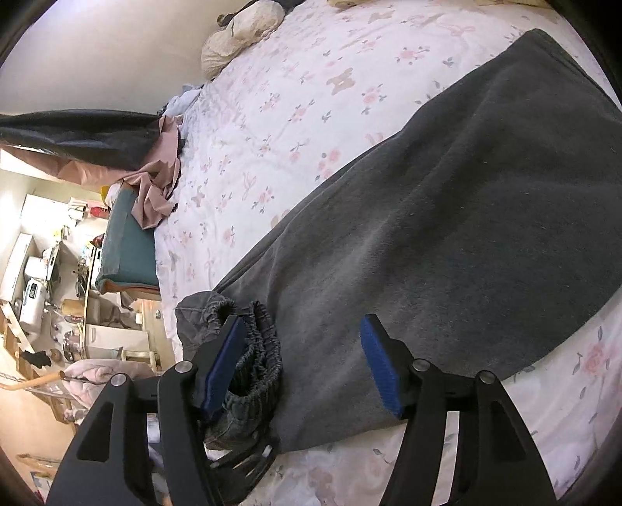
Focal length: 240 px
Q1. camera to the point at (247, 290) distance pls
Give it in millimeters. Digits only.
A1. 327

Q2. I'm trying to tell which is farther from the camera, the point at (128, 190) or the point at (294, 343).
A2. point at (128, 190)

Q3. Looking at this photo, is the point at (429, 249) or the point at (277, 293) farther from where the picture was taken?
A3. point at (277, 293)

Q4. The point at (358, 95) is how far from the point at (247, 290) (millimeters)? Digits only.
A4. 314

